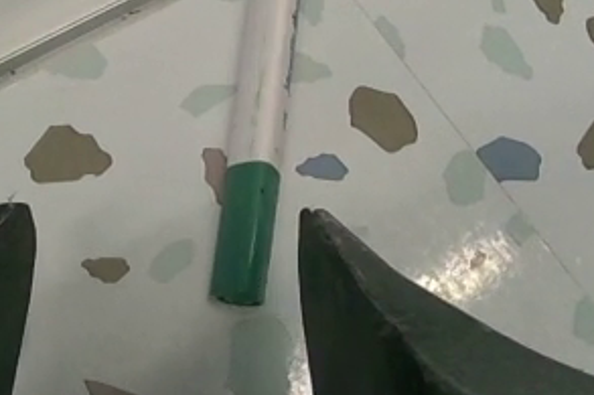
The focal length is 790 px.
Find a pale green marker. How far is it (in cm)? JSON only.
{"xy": [250, 191], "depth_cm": 17.8}
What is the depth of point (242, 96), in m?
0.193
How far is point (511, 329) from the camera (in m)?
0.177
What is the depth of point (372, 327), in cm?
8.8
